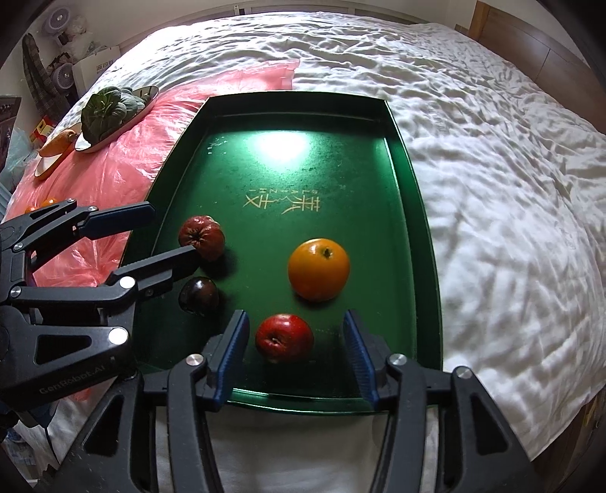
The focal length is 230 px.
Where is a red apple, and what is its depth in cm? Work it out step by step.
Position in the image: (284, 337)
Edge pixels: (255, 338), (313, 337)
Apparent size = √((313 − 255)² + (338 − 337)²) = 58 px
Real size ≈ 3.2 cm
Distance from the camera = focal length × real size / apparent size = 230 × 3.2 / 58 = 12.7 cm
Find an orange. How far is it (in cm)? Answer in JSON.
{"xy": [318, 269], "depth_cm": 12.8}
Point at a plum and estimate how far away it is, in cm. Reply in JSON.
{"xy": [199, 296], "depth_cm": 13.6}
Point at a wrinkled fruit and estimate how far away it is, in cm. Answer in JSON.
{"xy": [200, 236], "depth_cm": 14.3}
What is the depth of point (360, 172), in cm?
20.4
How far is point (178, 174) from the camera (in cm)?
20.3
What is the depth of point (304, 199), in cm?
19.1
